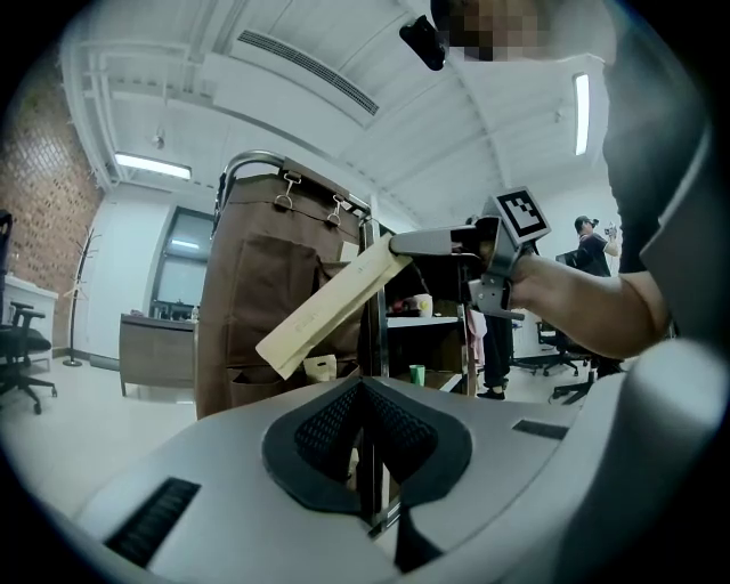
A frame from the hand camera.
What's the camera depth reading for the cart @ (257, 321)? A rough figure will do.
Answer:
0.2 m.
How far is the cart @ (257, 321) away from the point at (447, 192)? A rough figure will do.
Answer:
3.4 m.
I'm trying to figure out if the point at (284, 156) or the point at (395, 180) is closer to the camera. Which?
Answer:
The point at (284, 156).
is the point at (447, 192) more distant from the lens than the point at (469, 212)
Answer:
No.
Find the depth of the point at (381, 243). A rough figure will do.
Answer:
0.2 m.
What is the distance between the camera and the point at (447, 164)? A rough figure will do.
Answer:
2.1 m.
what depth is the point at (494, 180) at
A rough figure will do.
Answer:
2.2 m.
